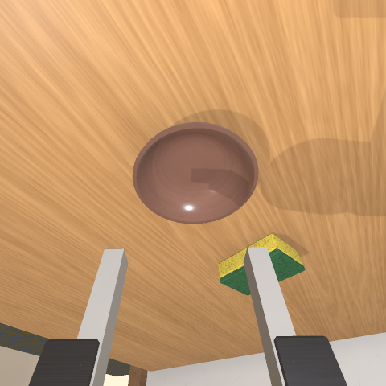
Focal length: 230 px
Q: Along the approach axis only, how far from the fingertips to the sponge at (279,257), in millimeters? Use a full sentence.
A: To be level with the sponge at (279,257), the gripper must still advance 66 millimeters.
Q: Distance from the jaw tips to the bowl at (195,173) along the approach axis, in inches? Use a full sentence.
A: Along where the gripper points, the separation between its tips and the bowl at (195,173) is 3.5 inches.
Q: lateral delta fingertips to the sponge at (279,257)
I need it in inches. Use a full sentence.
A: To line the gripper up with the sponge at (279,257), it needs to move 4.1 inches to the right.
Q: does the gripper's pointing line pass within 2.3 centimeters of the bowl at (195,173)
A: yes
